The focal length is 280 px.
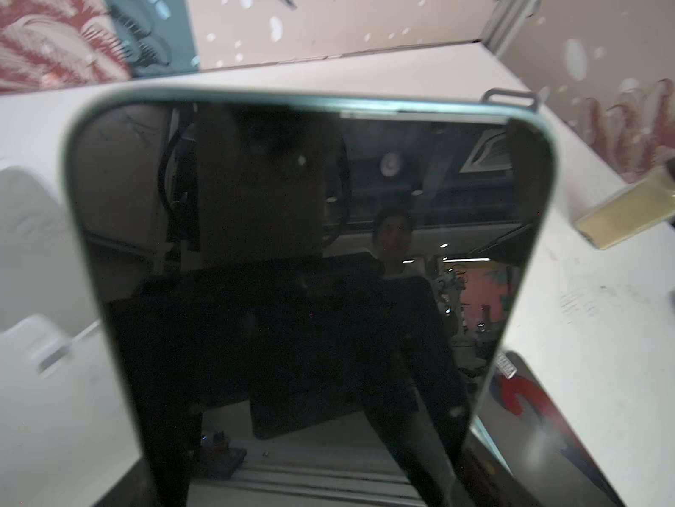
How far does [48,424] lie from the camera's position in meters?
0.170

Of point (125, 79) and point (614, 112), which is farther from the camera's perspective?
point (614, 112)

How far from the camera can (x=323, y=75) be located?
406mm

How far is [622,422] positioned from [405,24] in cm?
56.8

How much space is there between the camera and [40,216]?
13.2 centimetres

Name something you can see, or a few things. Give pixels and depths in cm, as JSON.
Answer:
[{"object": "spice jar", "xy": [634, 205], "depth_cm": 32.3}]

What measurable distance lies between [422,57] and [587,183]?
1.003ft

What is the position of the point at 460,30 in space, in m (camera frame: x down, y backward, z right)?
(-0.400, -0.561, 0.234)

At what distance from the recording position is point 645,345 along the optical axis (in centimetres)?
32.0

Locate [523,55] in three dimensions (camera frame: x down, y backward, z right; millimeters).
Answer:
(-359, -577, 356)

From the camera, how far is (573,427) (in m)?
0.260

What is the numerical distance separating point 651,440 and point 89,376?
0.456m

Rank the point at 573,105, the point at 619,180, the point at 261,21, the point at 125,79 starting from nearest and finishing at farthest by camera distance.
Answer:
the point at 125,79 → the point at 261,21 → the point at 619,180 → the point at 573,105

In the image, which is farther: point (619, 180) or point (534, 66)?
point (534, 66)

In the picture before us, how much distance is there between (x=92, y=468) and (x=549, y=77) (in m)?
0.787

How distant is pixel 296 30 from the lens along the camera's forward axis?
1.346 ft

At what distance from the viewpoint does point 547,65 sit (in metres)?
0.549

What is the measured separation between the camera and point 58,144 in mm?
258
